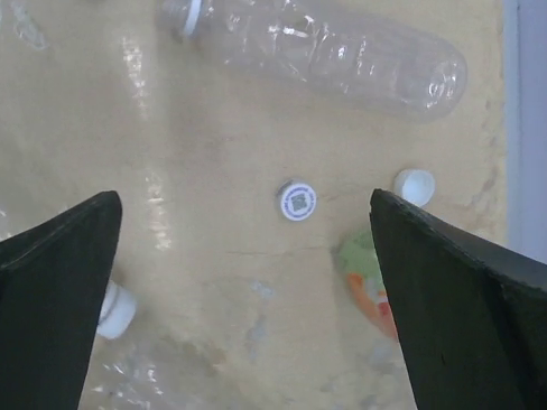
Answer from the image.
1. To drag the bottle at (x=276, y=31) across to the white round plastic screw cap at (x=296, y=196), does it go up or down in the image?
down
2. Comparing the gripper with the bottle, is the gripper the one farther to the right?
no
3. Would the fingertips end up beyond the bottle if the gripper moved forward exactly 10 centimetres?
no
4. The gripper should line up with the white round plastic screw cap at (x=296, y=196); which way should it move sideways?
right
